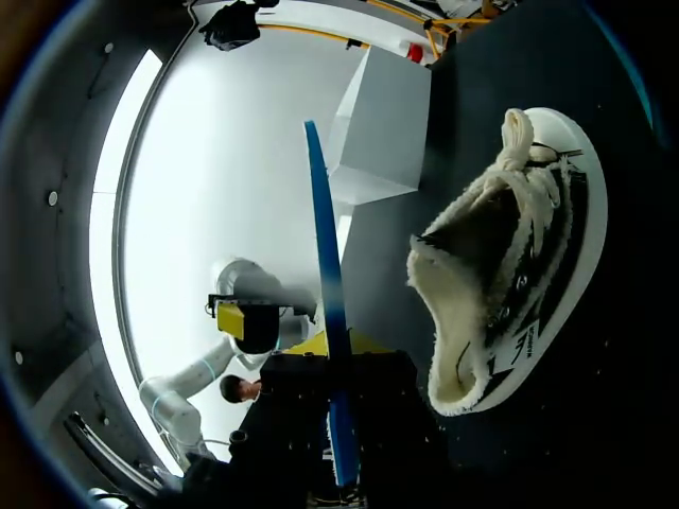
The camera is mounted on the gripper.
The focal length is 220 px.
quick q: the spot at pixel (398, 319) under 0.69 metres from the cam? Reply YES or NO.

YES

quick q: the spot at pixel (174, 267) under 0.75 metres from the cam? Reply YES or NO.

NO

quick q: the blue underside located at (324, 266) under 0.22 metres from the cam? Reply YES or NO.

YES

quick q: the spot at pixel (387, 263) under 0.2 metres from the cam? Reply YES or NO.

NO

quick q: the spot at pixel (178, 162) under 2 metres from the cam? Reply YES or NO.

YES

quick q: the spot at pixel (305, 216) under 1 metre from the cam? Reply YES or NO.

NO

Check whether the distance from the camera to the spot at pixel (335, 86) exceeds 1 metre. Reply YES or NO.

YES

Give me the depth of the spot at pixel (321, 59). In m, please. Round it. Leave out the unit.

1.3

